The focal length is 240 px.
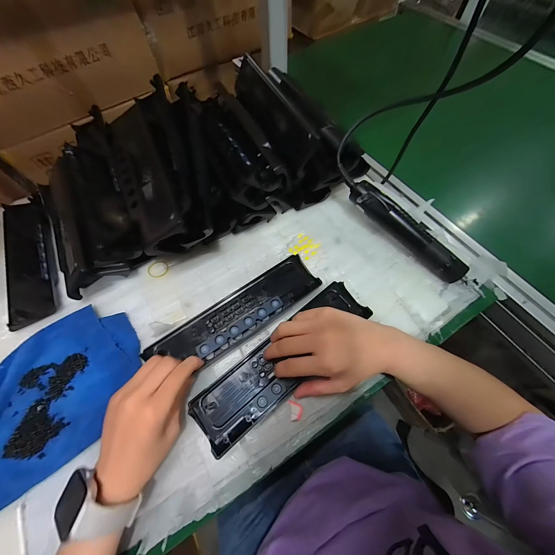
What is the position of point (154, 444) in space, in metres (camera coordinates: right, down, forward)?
(-0.115, 0.157, 0.228)

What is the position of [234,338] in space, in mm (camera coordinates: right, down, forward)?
(-57, 81, 323)

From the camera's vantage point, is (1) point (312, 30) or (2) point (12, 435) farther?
(1) point (312, 30)

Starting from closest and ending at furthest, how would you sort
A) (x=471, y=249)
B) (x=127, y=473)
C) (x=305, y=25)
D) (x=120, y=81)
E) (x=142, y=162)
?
(x=127, y=473)
(x=142, y=162)
(x=471, y=249)
(x=120, y=81)
(x=305, y=25)

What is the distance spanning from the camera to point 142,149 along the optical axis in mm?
345

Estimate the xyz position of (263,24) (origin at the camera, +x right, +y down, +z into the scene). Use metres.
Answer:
(-0.025, -0.445, 0.428)

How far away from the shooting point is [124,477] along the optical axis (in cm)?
21.7

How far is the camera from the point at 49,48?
24.74 inches

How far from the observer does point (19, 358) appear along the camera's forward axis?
315 millimetres

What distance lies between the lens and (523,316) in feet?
1.12

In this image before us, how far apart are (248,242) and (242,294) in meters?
0.10

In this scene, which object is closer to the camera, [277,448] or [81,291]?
[277,448]

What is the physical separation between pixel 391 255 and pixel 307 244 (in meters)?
0.13

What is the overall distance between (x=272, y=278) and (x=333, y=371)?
0.543 ft

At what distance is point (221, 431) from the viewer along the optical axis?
10.80 inches

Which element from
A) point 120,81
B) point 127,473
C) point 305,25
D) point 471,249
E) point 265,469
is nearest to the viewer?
point 127,473

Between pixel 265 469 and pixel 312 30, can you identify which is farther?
pixel 312 30

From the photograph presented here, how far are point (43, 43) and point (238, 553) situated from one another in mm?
1164

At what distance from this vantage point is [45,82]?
0.67 m

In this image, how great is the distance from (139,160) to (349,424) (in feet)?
1.80

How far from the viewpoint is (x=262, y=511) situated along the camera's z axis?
0.38 meters

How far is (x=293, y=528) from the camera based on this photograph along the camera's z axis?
0.32 m

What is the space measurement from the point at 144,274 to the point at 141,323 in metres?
0.08
